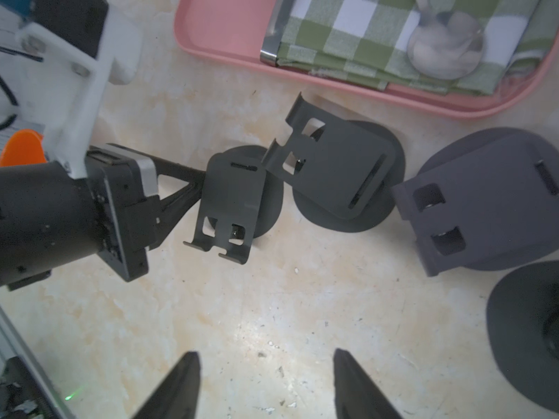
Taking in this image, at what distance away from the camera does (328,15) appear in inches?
7.45

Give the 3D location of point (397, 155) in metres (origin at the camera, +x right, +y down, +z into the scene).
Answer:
(0.084, -0.035, 0.175)

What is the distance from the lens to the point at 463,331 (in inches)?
6.23

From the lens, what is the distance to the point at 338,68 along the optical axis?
0.619ft

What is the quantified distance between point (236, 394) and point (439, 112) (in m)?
0.265

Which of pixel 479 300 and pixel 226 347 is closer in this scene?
pixel 479 300

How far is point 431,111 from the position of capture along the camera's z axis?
0.169 m

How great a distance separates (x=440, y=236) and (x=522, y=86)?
0.318 ft

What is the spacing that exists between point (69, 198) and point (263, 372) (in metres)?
0.188

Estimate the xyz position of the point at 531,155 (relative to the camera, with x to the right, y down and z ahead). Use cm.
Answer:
(14.4, -2.9, 14.5)

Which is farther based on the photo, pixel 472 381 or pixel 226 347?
pixel 226 347

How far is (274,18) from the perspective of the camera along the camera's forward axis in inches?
8.07

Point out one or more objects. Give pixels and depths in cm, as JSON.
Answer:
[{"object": "beige marbled table", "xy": [299, 301], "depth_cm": 19.6}, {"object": "pink rectangular tray", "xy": [224, 32], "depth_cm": 24.5}, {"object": "dark grey plastic phone stand", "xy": [231, 198], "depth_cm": 20.3}]

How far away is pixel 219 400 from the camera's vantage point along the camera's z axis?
210 millimetres

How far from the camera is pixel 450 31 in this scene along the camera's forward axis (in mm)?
164

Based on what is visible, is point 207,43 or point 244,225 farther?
point 207,43

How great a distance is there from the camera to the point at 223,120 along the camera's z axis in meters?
0.238

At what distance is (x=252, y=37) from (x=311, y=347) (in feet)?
0.877
